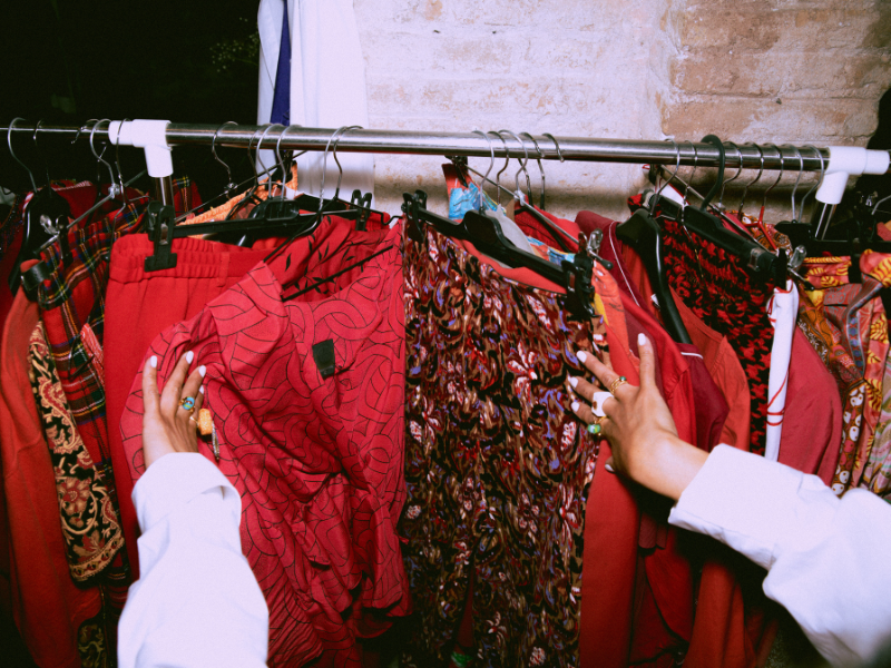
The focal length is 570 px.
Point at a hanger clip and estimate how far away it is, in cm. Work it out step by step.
Pixel: (580, 281)
Edge pixels: (579, 233), (581, 316)
Apparent size = √((581 − 579)² + (316 − 233)²) = 83 px
Real size ≈ 8.0 cm
Depth = focal length × real size ÷ apparent size = 570 × 8.0 ÷ 83 = 54.9 cm
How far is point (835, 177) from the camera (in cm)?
70.8
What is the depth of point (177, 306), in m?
0.657
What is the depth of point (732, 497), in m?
0.500
